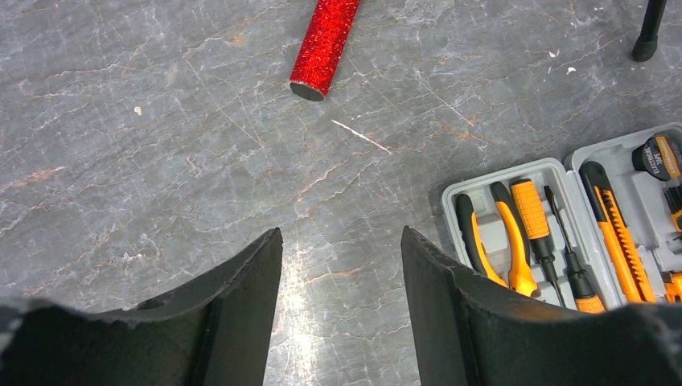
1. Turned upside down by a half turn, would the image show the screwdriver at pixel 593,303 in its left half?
yes
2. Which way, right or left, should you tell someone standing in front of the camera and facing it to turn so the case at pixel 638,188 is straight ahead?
left
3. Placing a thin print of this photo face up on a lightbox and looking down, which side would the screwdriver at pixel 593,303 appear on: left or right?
right
